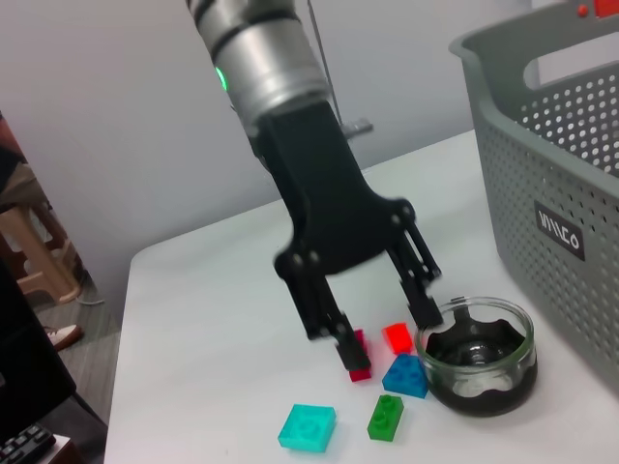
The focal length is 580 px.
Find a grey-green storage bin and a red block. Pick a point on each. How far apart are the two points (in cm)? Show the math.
Grey-green storage bin: at (561, 185), depth: about 33.8 cm
Red block: at (397, 336), depth: about 45.8 cm
Difference across the image: about 13.3 cm
Depth difference = 45.8 - 33.8 = 12.0 cm
Distance = sqrt(difference across the image^2 + depth difference^2) = sqrt(13.3^2 + 12.0^2) = 17.9 cm
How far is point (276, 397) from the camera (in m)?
0.456
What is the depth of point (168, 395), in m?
0.496
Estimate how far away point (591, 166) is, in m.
0.305
